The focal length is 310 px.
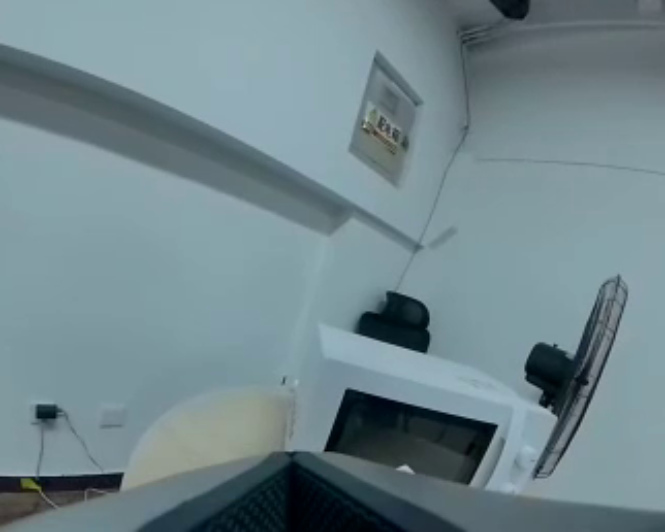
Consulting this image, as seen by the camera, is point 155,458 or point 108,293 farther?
point 108,293

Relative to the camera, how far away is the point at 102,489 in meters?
0.870

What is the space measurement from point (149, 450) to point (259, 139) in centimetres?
97.8

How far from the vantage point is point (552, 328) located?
57.28 inches

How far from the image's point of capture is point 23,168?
2.090 feet

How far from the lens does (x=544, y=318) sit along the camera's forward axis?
1.491 m

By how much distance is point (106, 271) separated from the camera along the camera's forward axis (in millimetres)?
860

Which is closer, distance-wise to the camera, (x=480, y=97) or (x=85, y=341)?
(x=85, y=341)

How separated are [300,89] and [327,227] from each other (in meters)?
0.653

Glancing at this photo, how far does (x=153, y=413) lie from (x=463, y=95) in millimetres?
2642

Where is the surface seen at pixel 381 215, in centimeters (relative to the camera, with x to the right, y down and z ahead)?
(24.6, -25.6, 158.7)

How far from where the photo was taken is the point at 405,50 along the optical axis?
5.035 ft

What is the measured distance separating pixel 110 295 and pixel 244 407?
0.623m

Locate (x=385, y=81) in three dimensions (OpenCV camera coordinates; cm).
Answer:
(28.1, -93.2, 149.0)

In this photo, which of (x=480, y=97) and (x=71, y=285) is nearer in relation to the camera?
(x=71, y=285)

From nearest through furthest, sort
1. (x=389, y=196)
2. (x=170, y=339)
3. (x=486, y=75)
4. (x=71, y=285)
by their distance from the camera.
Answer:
(x=71, y=285) < (x=170, y=339) < (x=389, y=196) < (x=486, y=75)

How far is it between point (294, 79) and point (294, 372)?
52.83 inches

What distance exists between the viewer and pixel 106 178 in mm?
824

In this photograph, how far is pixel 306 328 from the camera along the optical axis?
1.514 m

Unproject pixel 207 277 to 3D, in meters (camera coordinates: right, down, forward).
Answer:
(-0.481, 0.038, 1.139)

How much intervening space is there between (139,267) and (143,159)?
0.367 metres

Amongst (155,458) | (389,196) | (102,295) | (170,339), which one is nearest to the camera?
(155,458)

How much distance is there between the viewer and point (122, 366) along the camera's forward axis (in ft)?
3.047
